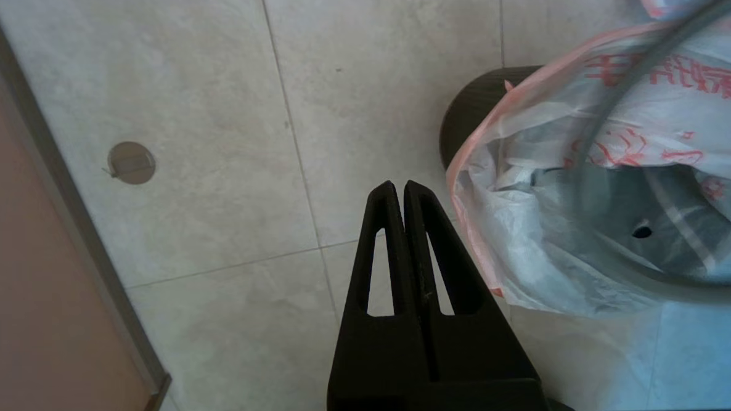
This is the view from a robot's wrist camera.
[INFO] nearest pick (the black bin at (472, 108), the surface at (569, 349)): the black bin at (472, 108)
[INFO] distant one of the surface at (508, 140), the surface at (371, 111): the surface at (371, 111)
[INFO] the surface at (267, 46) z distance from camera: 20 in
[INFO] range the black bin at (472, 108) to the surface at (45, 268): 22 in
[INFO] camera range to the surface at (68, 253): 20 in
